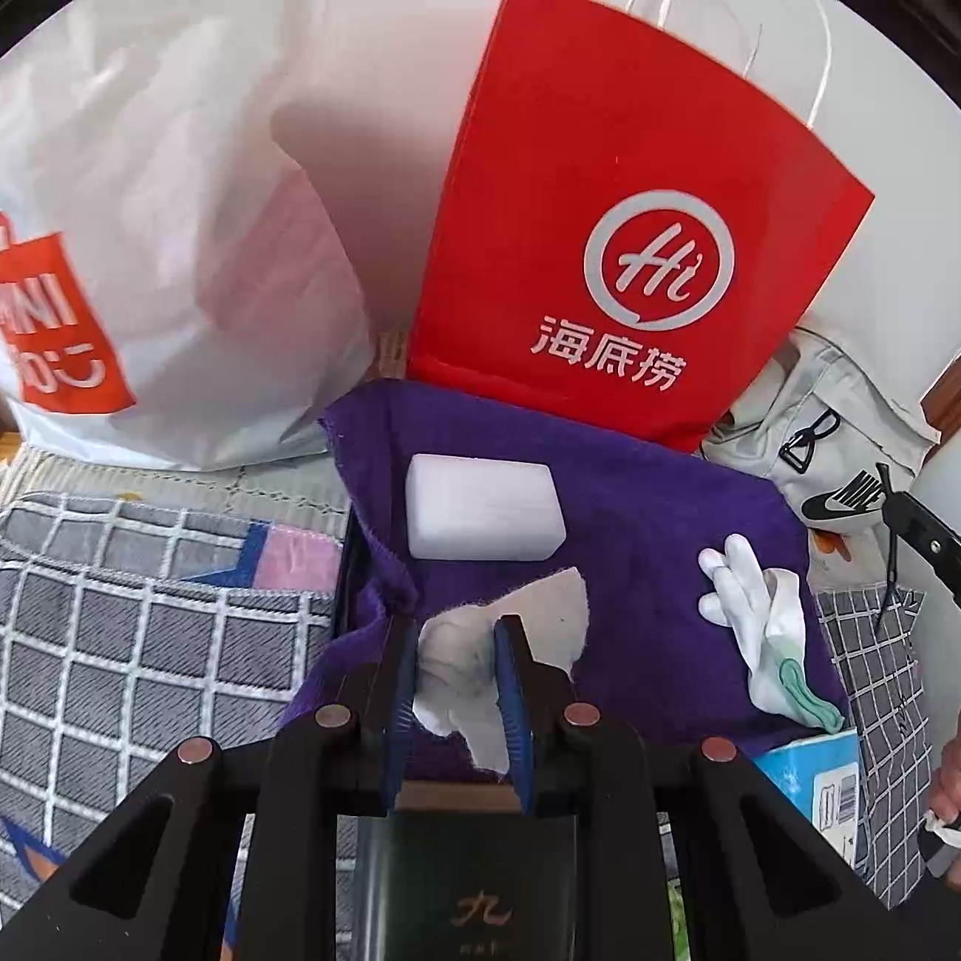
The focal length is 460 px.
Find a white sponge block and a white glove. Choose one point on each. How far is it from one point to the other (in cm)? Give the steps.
White sponge block: at (484, 507), depth ≈ 23.4 cm
White glove: at (754, 622), depth ≈ 23.6 cm
Gap in the image plane ≈ 18.8 cm
Depth gap = 23.6 − 23.4 = 0.2 cm
Total distance = √(gap in the image plane² + depth gap²) = √(18.8² + 0.2²) = 18.8 cm
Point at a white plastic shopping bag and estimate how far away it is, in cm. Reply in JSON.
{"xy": [129, 259], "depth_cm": 9.9}
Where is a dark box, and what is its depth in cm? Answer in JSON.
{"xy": [477, 888], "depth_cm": 11.5}
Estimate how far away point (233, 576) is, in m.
0.212
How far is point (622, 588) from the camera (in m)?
0.263
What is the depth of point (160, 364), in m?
0.140
